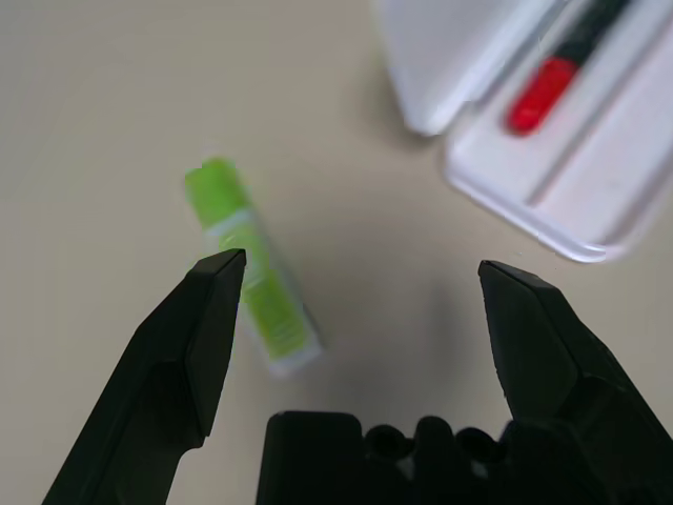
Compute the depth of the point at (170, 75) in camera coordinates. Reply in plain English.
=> In camera coordinates, the point at (170, 75) has a depth of 23.4 cm.
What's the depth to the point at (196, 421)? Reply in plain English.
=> Along the camera's viewing axis, the point at (196, 421) is 8.4 cm out.
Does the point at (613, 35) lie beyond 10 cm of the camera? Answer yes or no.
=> yes
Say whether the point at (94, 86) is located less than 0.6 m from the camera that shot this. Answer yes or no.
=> yes
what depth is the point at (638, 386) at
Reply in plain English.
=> The distance between the lens and the point at (638, 386) is 15.3 cm.
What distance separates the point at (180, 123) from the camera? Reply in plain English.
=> The distance from the camera to the point at (180, 123) is 22.5 cm.
